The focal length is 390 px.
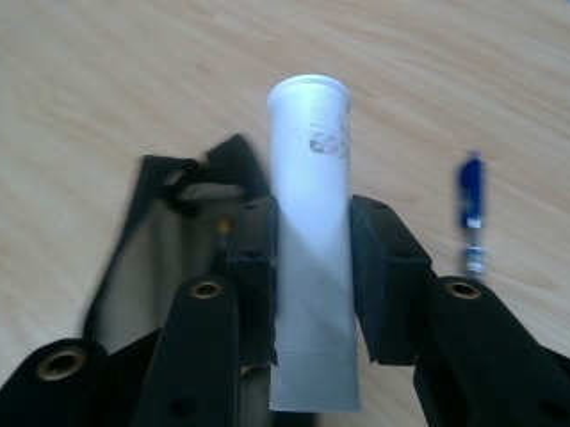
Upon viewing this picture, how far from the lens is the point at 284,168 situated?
10.8cm

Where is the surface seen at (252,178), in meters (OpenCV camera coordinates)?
(-0.018, -0.019, 0.207)

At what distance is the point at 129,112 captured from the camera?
31.0 centimetres

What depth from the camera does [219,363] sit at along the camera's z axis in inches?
2.16

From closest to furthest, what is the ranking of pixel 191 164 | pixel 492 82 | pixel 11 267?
pixel 191 164
pixel 11 267
pixel 492 82

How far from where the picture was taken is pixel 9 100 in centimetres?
32.4

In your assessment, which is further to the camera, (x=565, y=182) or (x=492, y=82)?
(x=492, y=82)

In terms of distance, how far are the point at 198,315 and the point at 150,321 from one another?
17.9 cm

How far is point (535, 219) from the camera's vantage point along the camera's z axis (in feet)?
0.821

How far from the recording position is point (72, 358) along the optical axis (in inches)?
2.35

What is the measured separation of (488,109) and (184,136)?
23.1cm

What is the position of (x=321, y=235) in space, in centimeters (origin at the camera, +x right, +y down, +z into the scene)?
(0.9, 0.6, 9.8)

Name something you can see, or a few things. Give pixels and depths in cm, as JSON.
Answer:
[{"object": "tube", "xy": [309, 134], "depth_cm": 11.1}, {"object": "blue pen", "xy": [472, 209], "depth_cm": 24.8}, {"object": "pouch", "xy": [164, 232], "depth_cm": 25.0}]

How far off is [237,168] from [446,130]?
0.166 m

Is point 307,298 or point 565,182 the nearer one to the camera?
point 307,298

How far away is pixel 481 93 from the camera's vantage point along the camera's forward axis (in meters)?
0.300

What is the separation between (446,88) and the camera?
0.999 ft

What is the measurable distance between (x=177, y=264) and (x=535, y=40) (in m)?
0.336
